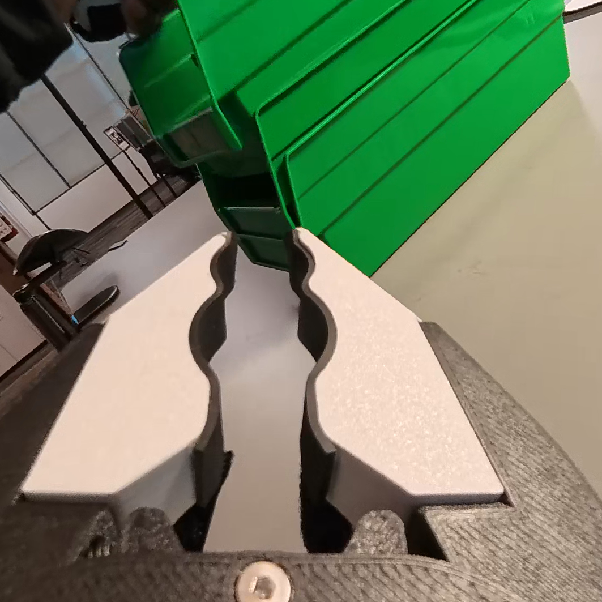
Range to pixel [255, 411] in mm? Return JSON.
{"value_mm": 254}
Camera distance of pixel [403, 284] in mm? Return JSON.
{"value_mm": 276}
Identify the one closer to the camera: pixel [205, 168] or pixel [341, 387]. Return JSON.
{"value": "pixel [341, 387]"}
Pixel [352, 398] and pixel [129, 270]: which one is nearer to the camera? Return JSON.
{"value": "pixel [352, 398]"}
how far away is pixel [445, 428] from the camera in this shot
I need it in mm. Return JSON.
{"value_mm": 78}
